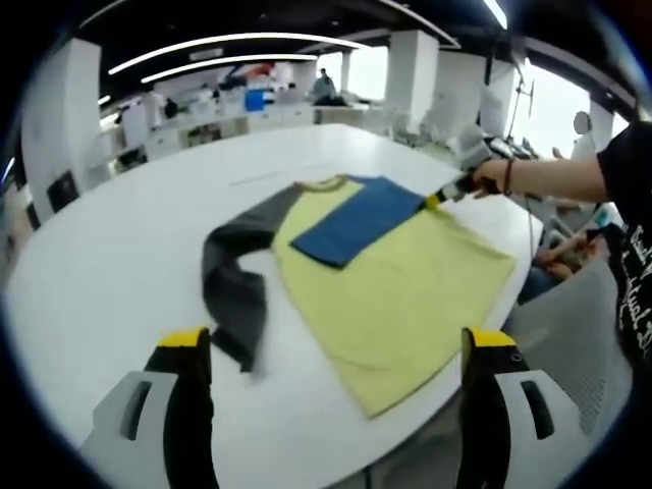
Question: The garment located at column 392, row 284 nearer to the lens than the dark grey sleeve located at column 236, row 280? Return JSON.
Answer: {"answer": false}

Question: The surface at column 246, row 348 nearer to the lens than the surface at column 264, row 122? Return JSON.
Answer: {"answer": true}

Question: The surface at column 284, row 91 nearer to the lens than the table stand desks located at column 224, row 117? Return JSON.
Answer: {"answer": false}

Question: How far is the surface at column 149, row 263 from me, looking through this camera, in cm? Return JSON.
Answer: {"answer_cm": 25.9}

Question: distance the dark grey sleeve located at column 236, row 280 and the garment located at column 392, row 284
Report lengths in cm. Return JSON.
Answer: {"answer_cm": 19.2}

